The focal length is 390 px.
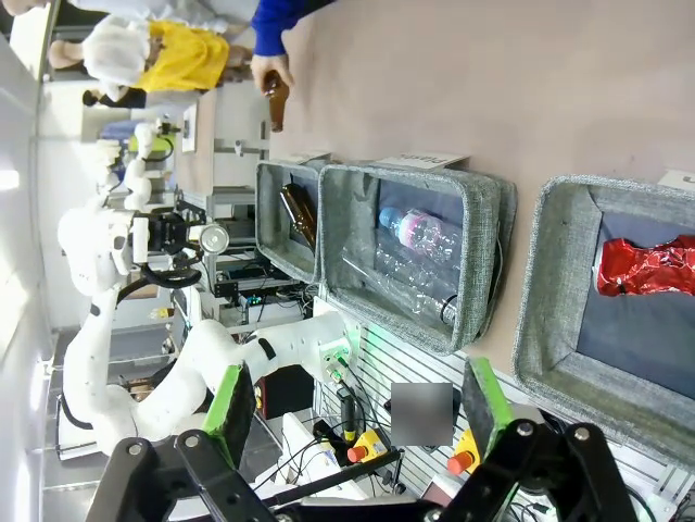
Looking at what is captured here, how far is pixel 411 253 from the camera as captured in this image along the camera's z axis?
61.4 centimetres

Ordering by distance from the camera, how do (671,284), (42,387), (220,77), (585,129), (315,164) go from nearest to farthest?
(671,284), (585,129), (315,164), (220,77), (42,387)

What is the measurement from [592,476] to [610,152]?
382mm

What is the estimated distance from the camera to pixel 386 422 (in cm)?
94.8

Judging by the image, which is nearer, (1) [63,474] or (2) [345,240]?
(2) [345,240]

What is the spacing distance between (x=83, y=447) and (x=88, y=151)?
12.133 ft

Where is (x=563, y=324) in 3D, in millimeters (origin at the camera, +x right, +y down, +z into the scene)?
(243, 64, 397)

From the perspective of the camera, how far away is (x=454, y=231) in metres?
0.530

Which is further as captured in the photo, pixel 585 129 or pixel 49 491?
pixel 49 491

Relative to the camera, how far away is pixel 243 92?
2215 millimetres

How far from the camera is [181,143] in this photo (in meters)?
2.576

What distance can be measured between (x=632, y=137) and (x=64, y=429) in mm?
4442

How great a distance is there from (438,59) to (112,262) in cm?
68.9

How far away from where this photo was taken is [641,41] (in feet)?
0.904

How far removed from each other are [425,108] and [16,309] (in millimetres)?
4282

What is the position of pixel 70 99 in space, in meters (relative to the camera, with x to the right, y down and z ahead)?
(-3.725, -2.256, 4.005)

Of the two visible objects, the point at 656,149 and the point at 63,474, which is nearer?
the point at 656,149

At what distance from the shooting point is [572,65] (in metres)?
0.352

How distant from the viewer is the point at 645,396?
314 mm

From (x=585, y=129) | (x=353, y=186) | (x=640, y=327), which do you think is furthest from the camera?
(x=353, y=186)

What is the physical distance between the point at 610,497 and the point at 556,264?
36.3 cm

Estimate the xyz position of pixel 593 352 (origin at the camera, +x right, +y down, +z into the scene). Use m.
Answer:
(0.272, 0.094, 0.371)

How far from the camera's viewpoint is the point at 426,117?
55.4 cm
